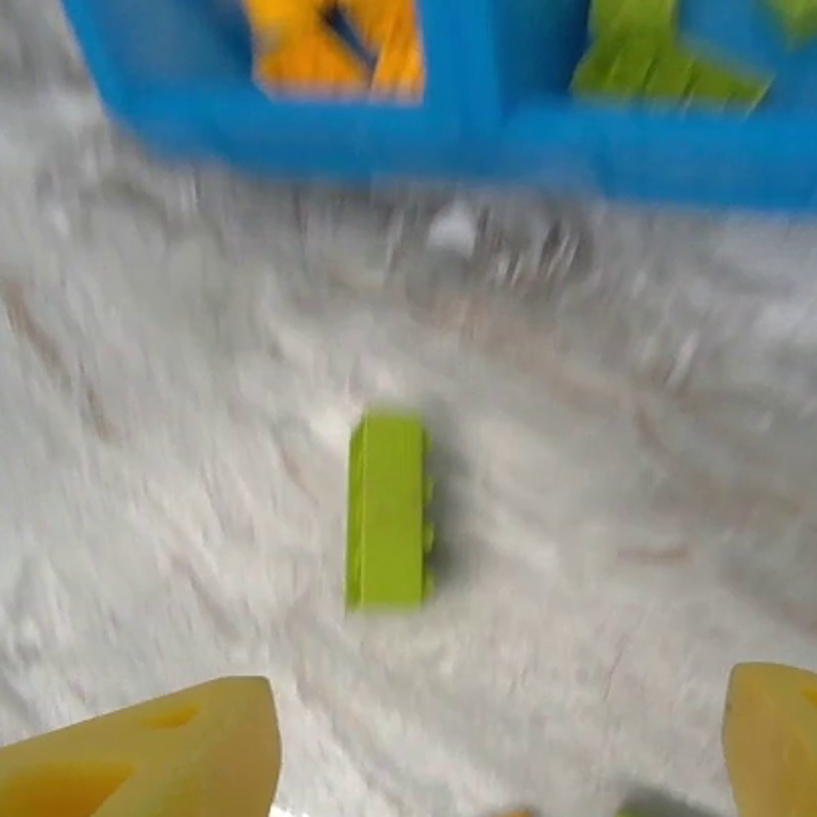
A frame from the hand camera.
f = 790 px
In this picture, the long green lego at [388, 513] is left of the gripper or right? left
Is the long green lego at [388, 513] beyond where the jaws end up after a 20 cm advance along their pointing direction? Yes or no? no
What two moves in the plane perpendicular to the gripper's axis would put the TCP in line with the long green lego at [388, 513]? left by 3.3 cm, down by 6.4 cm
